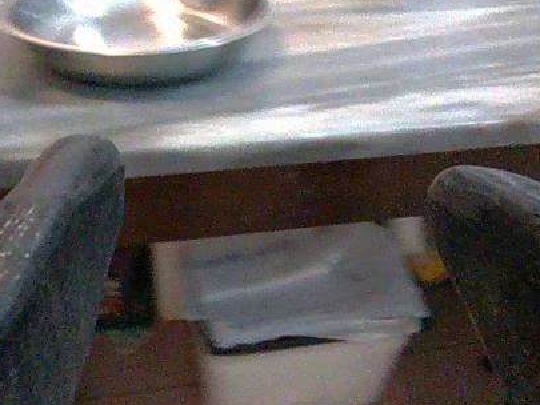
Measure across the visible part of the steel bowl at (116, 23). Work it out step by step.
True span: about 14.7 cm
Endpoints: (2, 23), (266, 23)
Apparent span = 266 - 2 = 264 px
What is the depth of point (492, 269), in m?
0.084
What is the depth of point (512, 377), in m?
0.079
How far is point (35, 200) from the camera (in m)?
0.074
